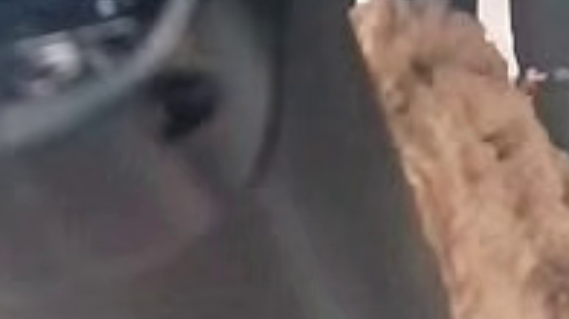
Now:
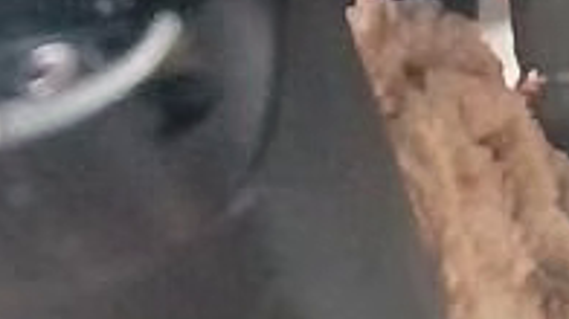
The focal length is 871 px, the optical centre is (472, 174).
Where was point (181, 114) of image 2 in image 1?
on the gripper
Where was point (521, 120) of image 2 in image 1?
moved
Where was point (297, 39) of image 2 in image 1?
on the gripper
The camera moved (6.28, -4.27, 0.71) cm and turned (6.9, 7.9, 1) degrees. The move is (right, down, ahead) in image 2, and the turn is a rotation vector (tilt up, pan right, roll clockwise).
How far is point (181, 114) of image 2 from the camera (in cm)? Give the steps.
Same point in image 1: it moves with the camera, so can't triangulate
Depth ≈ 5.3 cm
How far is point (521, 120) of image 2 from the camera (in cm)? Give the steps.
Same point in image 1: it moved, so can't triangulate
Depth ≈ 10.2 cm
